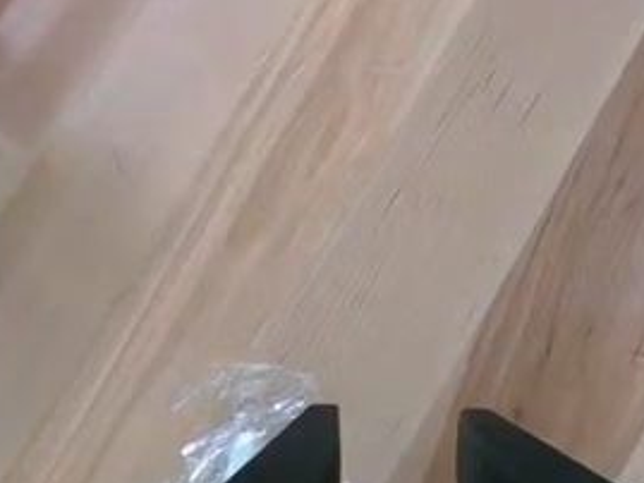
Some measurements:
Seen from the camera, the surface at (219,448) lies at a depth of 189 millimeters.
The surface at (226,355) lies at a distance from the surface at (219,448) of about 24 millimeters.
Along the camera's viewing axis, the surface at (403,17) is 218 millimeters out.
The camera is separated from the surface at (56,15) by 244 millimeters.
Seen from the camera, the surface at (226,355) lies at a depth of 197 millimeters.
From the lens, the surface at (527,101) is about 202 millimeters away.
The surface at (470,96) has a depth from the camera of 206 millimeters.
